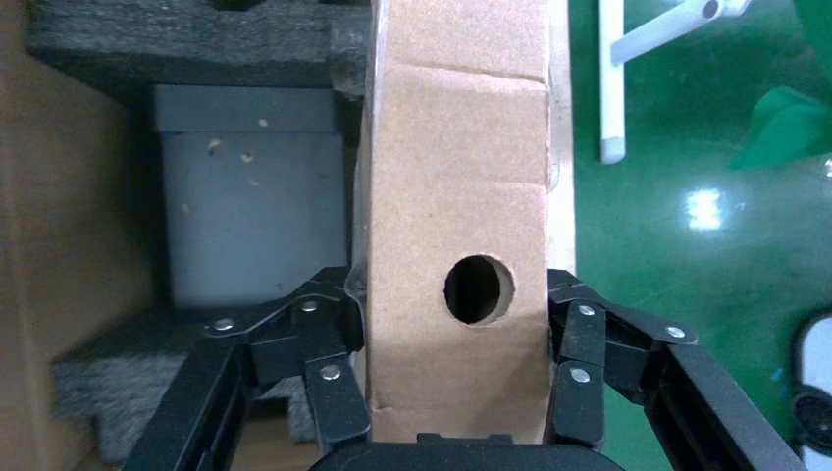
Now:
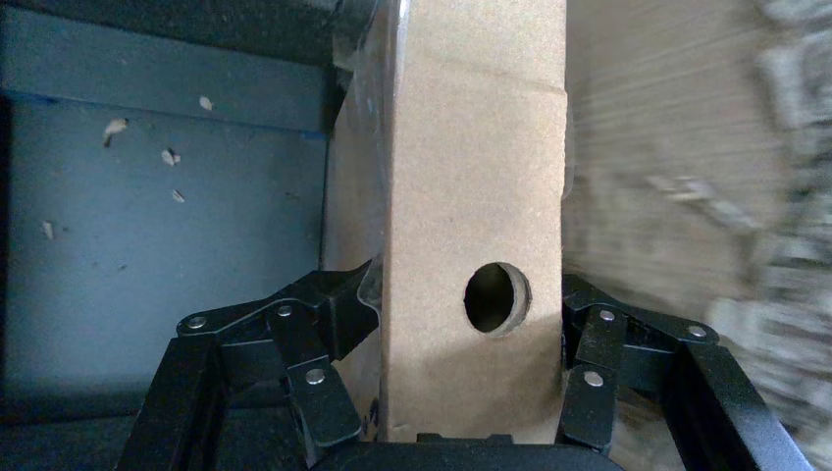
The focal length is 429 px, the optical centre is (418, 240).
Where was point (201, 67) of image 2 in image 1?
[258, 100]
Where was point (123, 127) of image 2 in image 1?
[218, 142]
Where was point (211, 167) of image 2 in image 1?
[271, 161]
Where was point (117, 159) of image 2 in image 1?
[217, 163]
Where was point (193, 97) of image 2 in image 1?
[256, 120]
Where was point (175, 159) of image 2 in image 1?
[249, 159]
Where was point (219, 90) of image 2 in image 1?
[269, 113]
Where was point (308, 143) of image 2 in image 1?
[329, 139]
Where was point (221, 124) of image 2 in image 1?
[273, 134]
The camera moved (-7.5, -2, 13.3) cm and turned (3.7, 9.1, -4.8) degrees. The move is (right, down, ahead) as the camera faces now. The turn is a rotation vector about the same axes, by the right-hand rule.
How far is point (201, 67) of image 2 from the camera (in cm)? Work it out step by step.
Match in image 1: (258, 100)
Lens distortion: small
Without the rotation = (258, 100) rotated by (-3.7, -9.1, 4.8) degrees = (191, 105)
Shift in y = 105 - 67 = 38 px
Pixels from centre = 105 - 240 = -135 px
Depth = (focal length * move down - pixels from centre * move ahead) / shift = (429 * (-2) - (-135) * 13.3) / 38 = (-858 - (-1795.5)) / 38 = 937.5 / 38 = 24.7 cm
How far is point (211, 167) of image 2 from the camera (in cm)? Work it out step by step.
Match in image 1: (271, 161)
Lens distortion: small
Without the rotation = (271, 161) rotated by (-3.7, -9.1, 4.8) degrees = (199, 169)
Shift in x = 199 - 211 = -12 px
Pixels from centre = 199 - 418 = -219 px
Depth = (focal length * move right - pixels from centre * move ahead) / shift = (429 * (-7.5) - (-219) * 13.3) / (-12) = (-3217.5 - (-2912.7)) / (-12) = -304.8 / (-12) = 25.4 cm
